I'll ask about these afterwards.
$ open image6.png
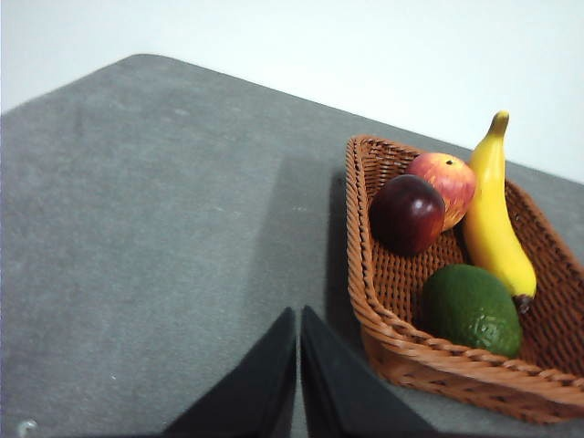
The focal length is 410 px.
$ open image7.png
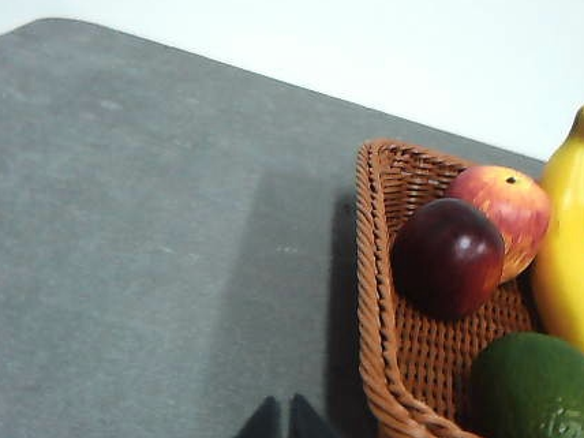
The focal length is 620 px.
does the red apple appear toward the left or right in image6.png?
Right
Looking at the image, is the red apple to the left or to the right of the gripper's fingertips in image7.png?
Right
